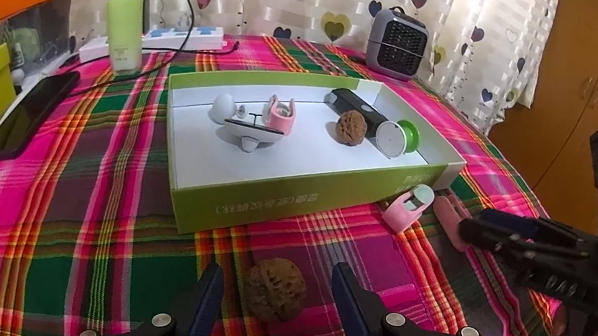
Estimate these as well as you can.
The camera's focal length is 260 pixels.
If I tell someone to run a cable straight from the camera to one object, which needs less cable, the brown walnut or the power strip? The brown walnut.
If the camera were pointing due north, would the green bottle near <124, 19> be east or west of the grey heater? West.
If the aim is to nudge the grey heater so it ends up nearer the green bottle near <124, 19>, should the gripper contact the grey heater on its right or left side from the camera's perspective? Right.
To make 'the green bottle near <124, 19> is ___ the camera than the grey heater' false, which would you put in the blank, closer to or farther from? Farther from.
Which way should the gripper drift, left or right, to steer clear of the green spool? Left.
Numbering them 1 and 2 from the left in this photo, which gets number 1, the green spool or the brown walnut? The brown walnut.
